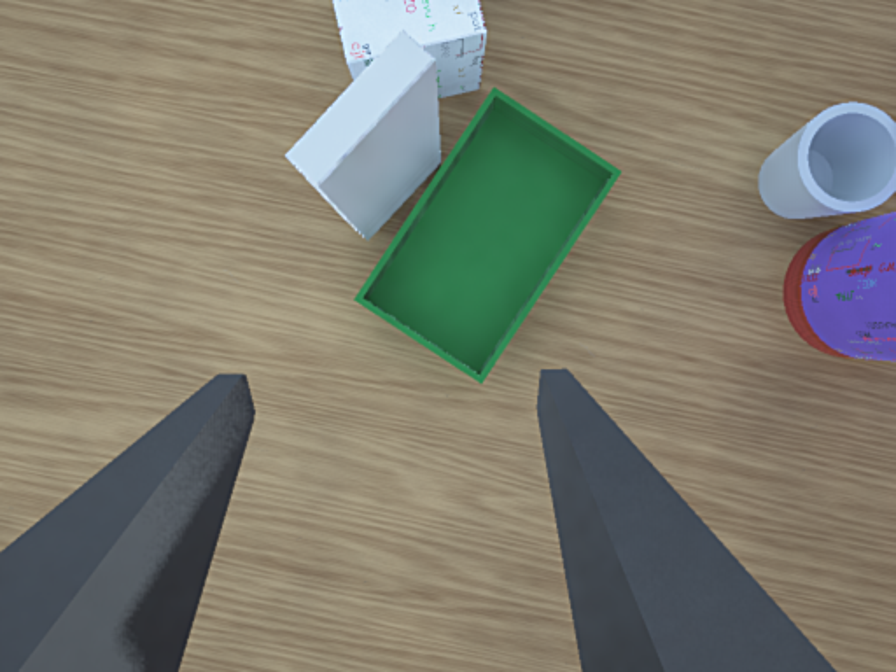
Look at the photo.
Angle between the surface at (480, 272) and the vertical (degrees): 90°
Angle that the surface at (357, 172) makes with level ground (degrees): 90°
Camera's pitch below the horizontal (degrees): 89°
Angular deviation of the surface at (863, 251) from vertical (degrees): 0°
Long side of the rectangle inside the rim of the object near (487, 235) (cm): 12 cm
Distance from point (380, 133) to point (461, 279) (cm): 11 cm
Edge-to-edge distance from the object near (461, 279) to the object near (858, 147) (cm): 7 cm
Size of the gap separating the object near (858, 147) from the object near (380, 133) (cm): 16 cm
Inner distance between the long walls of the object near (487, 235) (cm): 7 cm
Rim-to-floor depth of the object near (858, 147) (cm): 4 cm
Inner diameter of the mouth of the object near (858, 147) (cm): 4 cm
